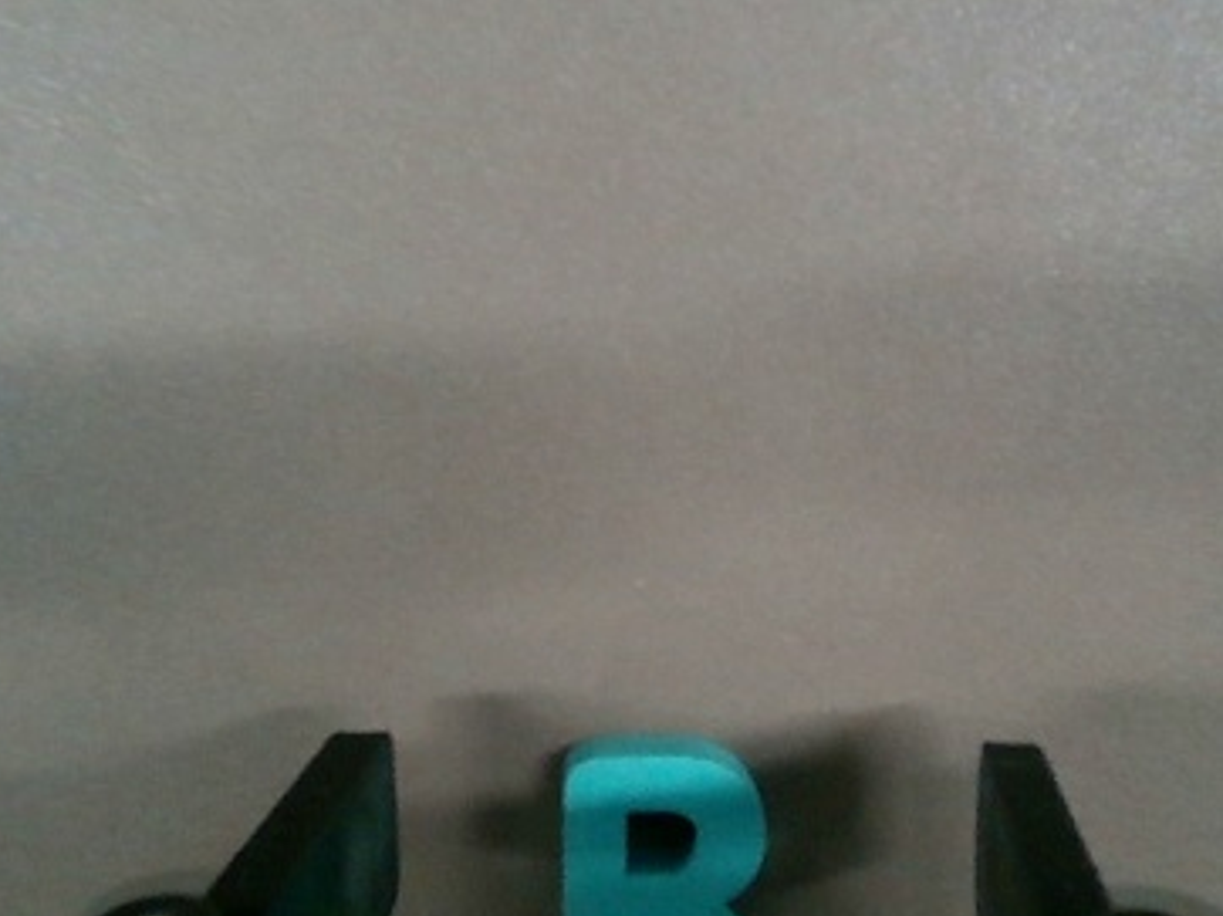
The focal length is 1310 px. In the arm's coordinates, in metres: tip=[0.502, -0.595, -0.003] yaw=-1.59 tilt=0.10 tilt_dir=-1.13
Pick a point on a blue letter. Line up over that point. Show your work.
Blue letter: pixel (633, 897)
Going straight down, the gripper lands at: (685, 830)
Offset right in the picture ≈ -0.007 m
Offset up in the picture ≈ -0.008 m
Picture right, in the arm's axes = (cos(yaw), sin(yaw)) = (cos(-1.59), sin(-1.59)) = (-0.019, -1.000)
Picture up, in the arm's axes = (-sin(yaw), cos(yaw)) = (1.000, -0.019)
Move = offset right × picture right + offset up × picture up = -0.007 × (-0.019, -1.000) + (-0.008) × (1.000, -0.019) = (-0.008, 0.007) m
Target = tip + move = (0.502, -0.595) + (-0.008, 0.007) = (0.494, -0.588) m
Length of the move = √((-0.008)² + 0.007²) = 0.011 m
Already lined up (within 0.02 m)? 0.011 < 0.02, so yes
